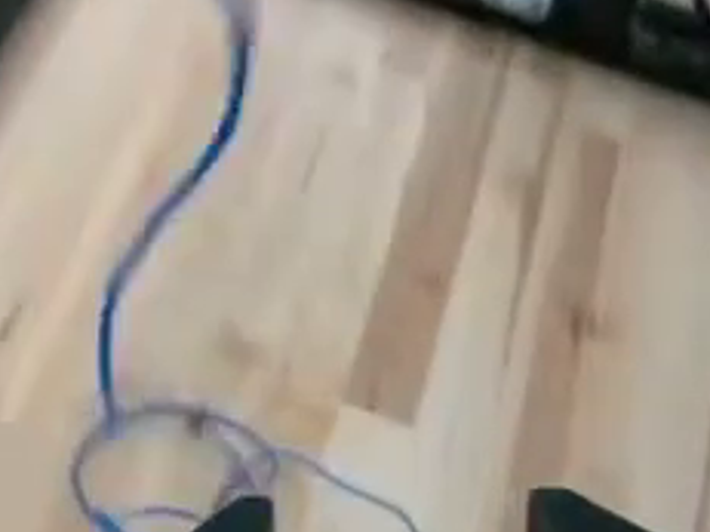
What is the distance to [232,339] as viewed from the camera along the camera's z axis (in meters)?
0.558

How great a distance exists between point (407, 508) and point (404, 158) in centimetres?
23.7

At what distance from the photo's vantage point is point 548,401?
578mm

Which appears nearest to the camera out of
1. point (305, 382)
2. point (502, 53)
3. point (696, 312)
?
point (305, 382)

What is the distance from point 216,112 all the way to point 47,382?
0.215 metres

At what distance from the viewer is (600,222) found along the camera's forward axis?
659 millimetres

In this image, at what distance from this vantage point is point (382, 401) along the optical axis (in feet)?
1.824

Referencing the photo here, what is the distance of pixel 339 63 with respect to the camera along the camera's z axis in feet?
2.258

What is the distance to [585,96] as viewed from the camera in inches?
28.31

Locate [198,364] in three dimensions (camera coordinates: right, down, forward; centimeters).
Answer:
(-8.7, 5.5, 54.6)

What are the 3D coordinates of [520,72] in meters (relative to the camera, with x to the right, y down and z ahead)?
(0.115, -0.134, 0.720)

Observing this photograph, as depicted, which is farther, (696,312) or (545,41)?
(545,41)

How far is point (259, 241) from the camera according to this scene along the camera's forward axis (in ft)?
1.960

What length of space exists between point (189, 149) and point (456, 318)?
0.195m

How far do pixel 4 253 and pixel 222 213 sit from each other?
0.129 m

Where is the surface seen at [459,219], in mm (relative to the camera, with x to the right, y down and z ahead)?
(65, -28, 637)

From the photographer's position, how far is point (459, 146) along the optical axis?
671mm

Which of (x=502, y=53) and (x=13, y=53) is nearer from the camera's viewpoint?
(x=13, y=53)

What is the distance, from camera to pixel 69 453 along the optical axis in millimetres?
502

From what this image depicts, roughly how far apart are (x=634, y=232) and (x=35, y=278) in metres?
0.377

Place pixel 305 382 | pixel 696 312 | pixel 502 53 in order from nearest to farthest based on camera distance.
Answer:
pixel 305 382
pixel 696 312
pixel 502 53

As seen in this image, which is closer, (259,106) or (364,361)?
(364,361)

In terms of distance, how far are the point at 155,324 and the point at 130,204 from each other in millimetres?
82
